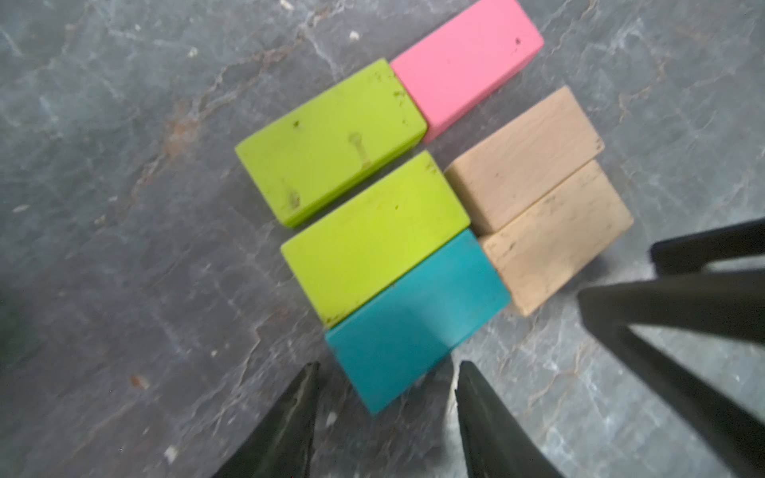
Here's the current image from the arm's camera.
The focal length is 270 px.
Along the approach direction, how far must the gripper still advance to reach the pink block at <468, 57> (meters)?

0.06 m

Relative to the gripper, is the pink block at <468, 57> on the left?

No

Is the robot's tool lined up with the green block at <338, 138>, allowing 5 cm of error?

No

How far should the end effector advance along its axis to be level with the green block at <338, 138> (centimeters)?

3 cm

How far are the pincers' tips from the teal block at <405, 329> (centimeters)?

2 cm

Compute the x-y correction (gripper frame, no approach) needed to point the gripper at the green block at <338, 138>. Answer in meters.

0.02 m left; 0.07 m up

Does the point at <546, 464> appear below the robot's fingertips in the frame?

Yes

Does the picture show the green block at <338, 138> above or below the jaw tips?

Above

